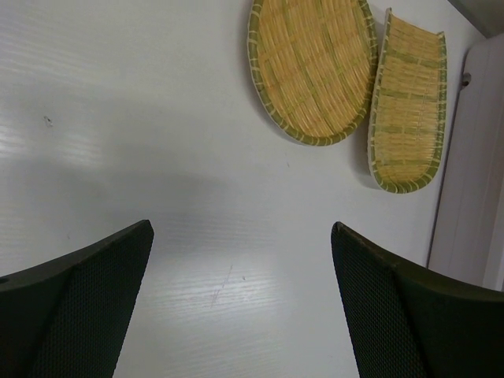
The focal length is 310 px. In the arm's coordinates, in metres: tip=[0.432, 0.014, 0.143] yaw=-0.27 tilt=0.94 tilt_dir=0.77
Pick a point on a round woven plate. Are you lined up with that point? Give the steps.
Round woven plate: at (313, 67)
Where the gripper would land if lowered straight down: (157, 198)
Error right in the image ≈ 0.159 m
Error up in the image ≈ 0.126 m
Image right, in the arm's axes = (cos(yaw), sin(yaw)) = (cos(-0.27), sin(-0.27)) = (0.964, -0.267)
Image up, in the arm's axes = (-sin(yaw), cos(yaw)) = (0.267, 0.964)
Move = error right * image right + error up * image up = 0.159 * (0.964, -0.267) + 0.126 * (0.267, 0.964) = (0.187, 0.079) m
Goal = tip + move = (0.432, 0.014) + (0.187, 0.079) = (0.619, 0.093) m
Distance to move = sqrt(0.187^2 + 0.079^2) = 0.203 m
Lined up (within 0.02 m)? 0.203 >= 0.02, so no
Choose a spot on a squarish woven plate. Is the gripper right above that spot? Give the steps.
Squarish woven plate: at (405, 106)
Where the gripper would land if lowered straight down: (157, 198)
Error right in the image ≈ 0.335 m
Error up in the image ≈ 0.104 m
Image right, in the arm's axes = (cos(yaw), sin(yaw)) = (cos(-0.27), sin(-0.27)) = (0.964, -0.267)
Image up, in the arm's axes = (-sin(yaw), cos(yaw)) = (0.267, 0.964)
Move = error right * image right + error up * image up = 0.335 * (0.964, -0.267) + 0.104 * (0.267, 0.964) = (0.351, 0.011) m
Goal = tip + move = (0.432, 0.014) + (0.351, 0.011) = (0.783, 0.025) m
Distance to move = sqrt(0.351^2 + 0.011^2) = 0.351 m
Lined up (within 0.02 m)? 0.351 >= 0.02, so no
